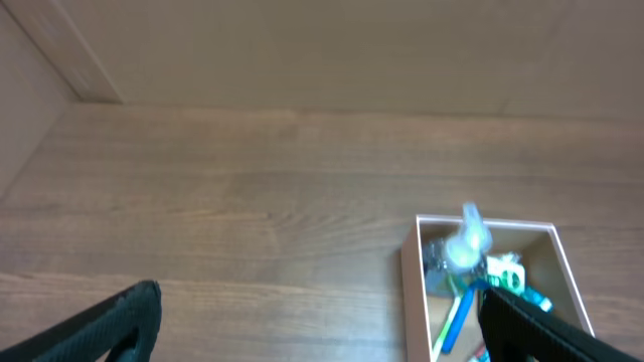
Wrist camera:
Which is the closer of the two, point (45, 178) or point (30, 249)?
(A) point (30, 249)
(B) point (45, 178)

(A) point (30, 249)

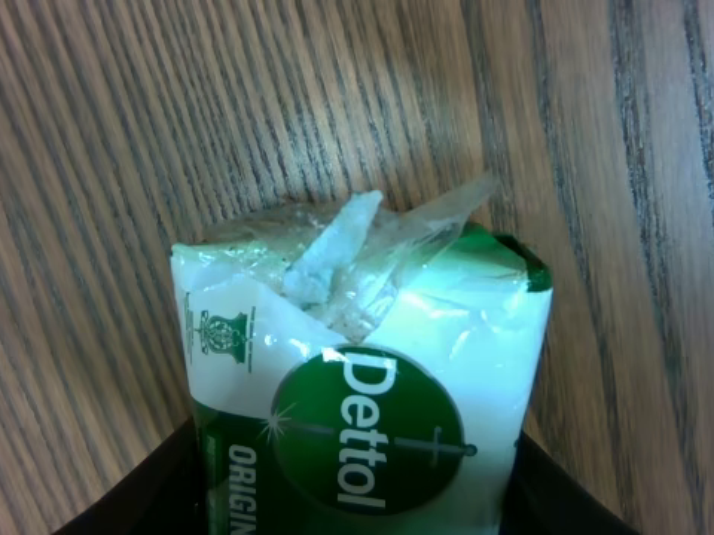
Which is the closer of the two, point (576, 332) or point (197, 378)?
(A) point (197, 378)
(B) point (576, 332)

(A) point (197, 378)

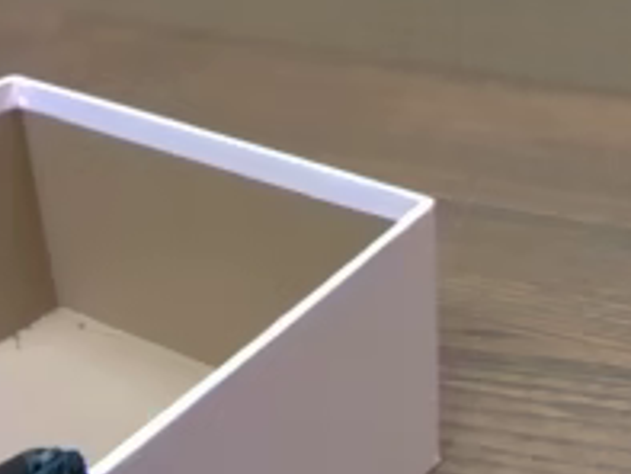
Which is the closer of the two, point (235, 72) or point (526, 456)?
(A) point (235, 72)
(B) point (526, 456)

(B) point (526, 456)

